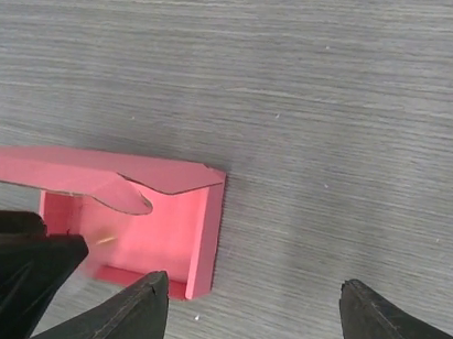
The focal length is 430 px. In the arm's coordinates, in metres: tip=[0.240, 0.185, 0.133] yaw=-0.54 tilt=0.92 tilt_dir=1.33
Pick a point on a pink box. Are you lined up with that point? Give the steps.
Pink box: at (162, 238)
Spot straight below the gripper: (326, 261)
Gap right in the picture ~ -0.113 m
Gap up in the picture ~ 0.012 m
Picture right, in the arm's axes = (cos(yaw), sin(yaw)) = (cos(-0.54), sin(-0.54)) = (0.858, -0.514)
Picture up, in the arm's axes = (-sin(yaw), cos(yaw)) = (0.514, 0.858)
Move = gap right * picture right + gap up * picture up = -0.113 * (0.858, -0.514) + 0.012 * (0.514, 0.858) = (-0.091, 0.068) m
Target = tip + move = (0.240, 0.185) + (-0.091, 0.068) = (0.149, 0.253) m
Length of the move = sqrt((-0.091)**2 + 0.068**2) = 0.114 m
Lined up (within 0.02 m)? 0.114 >= 0.02, so no
